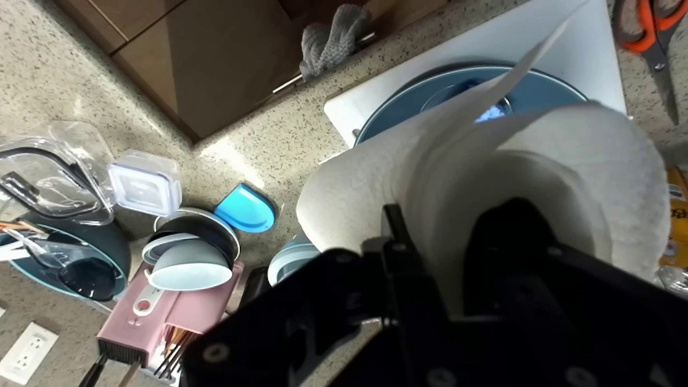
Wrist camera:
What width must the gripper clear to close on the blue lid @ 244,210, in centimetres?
10.2

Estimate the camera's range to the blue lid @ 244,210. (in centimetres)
76.4

